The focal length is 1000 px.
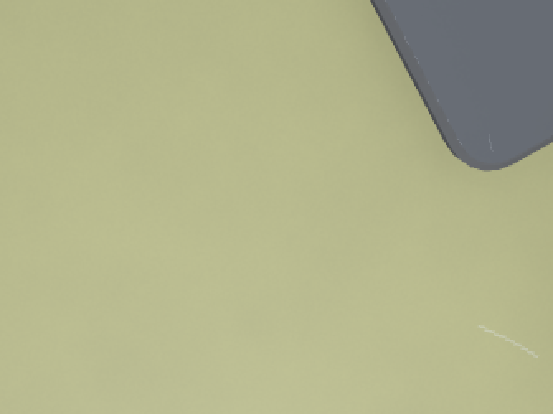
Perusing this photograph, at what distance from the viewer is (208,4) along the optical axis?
220 millimetres

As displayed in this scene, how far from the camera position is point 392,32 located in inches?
8.61

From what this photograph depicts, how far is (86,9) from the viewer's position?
21.8 cm

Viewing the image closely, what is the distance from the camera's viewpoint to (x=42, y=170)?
226mm

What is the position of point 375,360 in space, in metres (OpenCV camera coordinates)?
(0.024, 0.037, 0.244)

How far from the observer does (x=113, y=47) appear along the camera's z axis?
0.724ft

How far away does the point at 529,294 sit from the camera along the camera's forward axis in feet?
0.799

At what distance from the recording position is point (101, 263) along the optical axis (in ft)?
0.762

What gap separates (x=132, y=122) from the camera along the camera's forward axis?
225mm

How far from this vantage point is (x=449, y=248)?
0.239 meters
